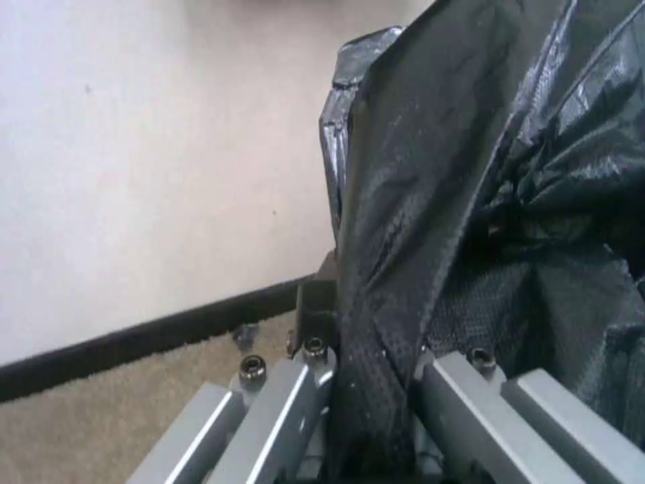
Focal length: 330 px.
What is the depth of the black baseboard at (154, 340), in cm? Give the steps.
True span ≈ 4.8 cm
Edge pixels: (149, 322), (158, 352)
Apparent span = √((158 - 149)² + (352 - 322)²) = 31 px
Distance = focal length · true span / apparent span = 330 · 4.8 / 31 = 51.1 cm
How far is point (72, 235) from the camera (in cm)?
39.0
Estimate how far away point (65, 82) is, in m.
0.305
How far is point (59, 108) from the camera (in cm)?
31.3
